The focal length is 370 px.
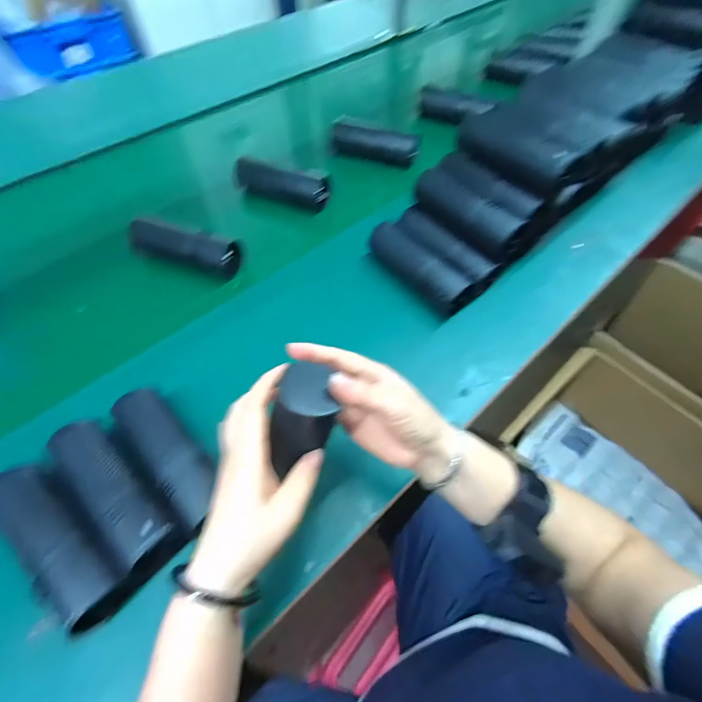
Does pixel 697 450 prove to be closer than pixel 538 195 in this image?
No

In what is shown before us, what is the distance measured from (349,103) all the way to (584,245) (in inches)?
58.19

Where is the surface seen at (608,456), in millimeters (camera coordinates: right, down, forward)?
(713, 292, 1028)

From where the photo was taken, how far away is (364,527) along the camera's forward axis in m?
0.38

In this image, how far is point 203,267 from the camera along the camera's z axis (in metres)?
0.54

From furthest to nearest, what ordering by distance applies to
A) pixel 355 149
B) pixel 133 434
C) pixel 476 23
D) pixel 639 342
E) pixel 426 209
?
pixel 476 23
pixel 639 342
pixel 355 149
pixel 426 209
pixel 133 434

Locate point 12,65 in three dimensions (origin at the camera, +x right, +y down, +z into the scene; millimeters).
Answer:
(-1101, -930, 1208)

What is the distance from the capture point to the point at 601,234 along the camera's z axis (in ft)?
2.03

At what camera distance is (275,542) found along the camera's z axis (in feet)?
0.81

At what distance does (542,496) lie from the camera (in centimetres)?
31.7

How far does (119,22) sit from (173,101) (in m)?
0.71

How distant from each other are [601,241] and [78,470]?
2.553 ft

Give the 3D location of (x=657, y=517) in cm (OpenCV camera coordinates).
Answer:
(78.5, 42.5, 95.1)

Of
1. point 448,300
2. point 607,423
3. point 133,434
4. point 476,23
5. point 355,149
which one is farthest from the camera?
point 476,23

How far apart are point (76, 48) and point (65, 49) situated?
40 millimetres

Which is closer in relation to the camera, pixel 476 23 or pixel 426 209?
pixel 426 209

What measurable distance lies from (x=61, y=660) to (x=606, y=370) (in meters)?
1.14

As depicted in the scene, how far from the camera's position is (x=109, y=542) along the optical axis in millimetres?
322

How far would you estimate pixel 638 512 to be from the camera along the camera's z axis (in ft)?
3.12

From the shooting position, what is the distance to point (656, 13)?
0.78 m

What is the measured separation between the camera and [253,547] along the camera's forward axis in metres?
0.24

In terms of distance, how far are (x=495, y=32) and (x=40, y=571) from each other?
7.349ft

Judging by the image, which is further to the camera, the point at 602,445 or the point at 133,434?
the point at 602,445
